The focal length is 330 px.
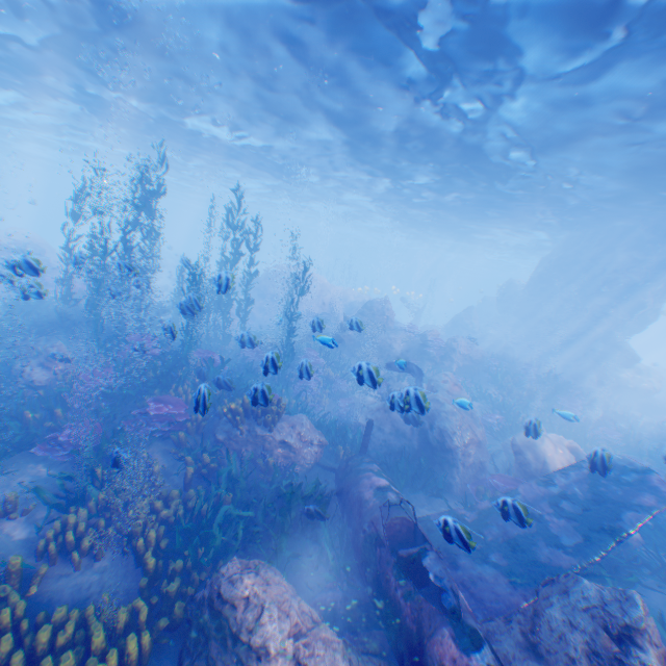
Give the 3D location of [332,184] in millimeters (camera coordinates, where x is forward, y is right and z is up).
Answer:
(28062, -44, 12497)

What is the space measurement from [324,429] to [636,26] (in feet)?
48.1

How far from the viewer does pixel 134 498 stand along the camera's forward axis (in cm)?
688

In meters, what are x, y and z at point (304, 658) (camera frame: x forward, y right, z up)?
(4.02, -0.35, -3.92)

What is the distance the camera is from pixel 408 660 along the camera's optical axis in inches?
167

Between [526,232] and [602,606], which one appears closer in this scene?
[602,606]

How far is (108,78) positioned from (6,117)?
1993cm

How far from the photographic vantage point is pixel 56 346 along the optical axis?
1146cm

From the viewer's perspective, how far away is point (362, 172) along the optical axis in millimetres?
23094

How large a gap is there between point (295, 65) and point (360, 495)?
47.2ft

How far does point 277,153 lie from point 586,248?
24.4 meters

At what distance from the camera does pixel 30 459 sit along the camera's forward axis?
7.90 m

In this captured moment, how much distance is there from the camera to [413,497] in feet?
31.4

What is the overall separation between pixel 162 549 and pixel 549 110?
1703 cm

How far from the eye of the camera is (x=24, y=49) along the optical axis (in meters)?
15.2

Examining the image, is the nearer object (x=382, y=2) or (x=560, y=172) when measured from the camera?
(x=382, y=2)

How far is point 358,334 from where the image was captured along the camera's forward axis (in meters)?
21.5

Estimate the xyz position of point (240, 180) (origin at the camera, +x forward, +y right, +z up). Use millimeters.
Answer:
(33625, -9299, 15394)

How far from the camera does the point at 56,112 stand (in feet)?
77.5

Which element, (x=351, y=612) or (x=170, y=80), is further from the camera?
(x=170, y=80)

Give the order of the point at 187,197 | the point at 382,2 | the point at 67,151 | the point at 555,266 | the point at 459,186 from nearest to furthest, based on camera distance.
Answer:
1. the point at 382,2
2. the point at 459,186
3. the point at 555,266
4. the point at 67,151
5. the point at 187,197

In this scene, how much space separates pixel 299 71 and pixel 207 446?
1357 centimetres

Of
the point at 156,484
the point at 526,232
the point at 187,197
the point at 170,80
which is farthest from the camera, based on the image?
the point at 187,197
